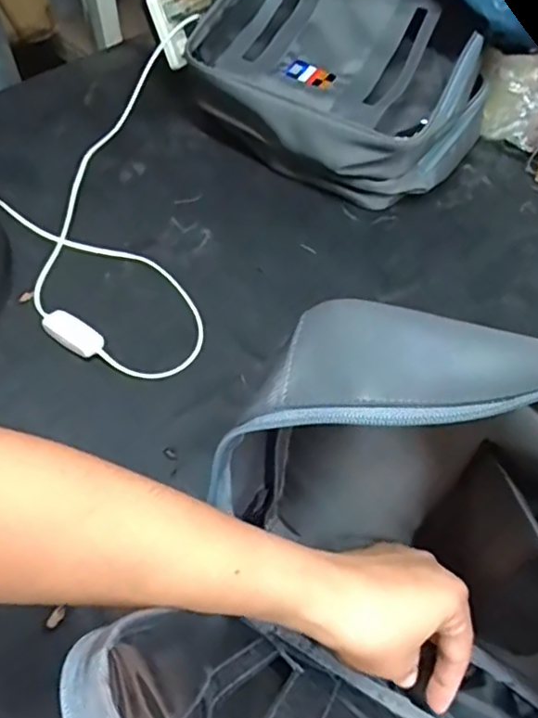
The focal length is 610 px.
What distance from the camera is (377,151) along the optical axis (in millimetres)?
595

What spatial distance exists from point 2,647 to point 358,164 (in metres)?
0.502

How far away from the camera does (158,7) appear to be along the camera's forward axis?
2.274 feet

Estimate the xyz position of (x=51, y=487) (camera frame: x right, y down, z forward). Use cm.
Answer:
(-7.9, 4.7, 22.7)

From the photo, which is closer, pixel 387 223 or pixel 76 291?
pixel 76 291

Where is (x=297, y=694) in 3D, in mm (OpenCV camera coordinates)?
(15, 180, 328)

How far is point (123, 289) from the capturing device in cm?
58.4

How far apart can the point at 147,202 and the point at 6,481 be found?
494 millimetres

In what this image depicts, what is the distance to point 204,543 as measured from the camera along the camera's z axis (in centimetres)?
25.7

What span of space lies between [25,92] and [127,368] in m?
0.451

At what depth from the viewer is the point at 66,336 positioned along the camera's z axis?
1.736 ft

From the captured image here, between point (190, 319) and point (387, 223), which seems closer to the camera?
point (190, 319)

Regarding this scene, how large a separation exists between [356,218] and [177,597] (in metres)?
0.482

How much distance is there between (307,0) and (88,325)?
0.433 m

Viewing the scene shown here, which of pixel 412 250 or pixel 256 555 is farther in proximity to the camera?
pixel 412 250

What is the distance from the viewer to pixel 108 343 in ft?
1.773

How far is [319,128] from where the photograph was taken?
0.589 metres

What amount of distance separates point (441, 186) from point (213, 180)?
0.830ft

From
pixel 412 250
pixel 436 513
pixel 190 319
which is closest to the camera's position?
pixel 436 513

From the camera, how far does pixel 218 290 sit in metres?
0.575

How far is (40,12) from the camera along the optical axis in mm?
1200

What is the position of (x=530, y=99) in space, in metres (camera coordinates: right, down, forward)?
(0.291, -0.289, 0.670)

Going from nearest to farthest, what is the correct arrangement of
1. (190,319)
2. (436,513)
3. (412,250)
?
(436,513) → (190,319) → (412,250)
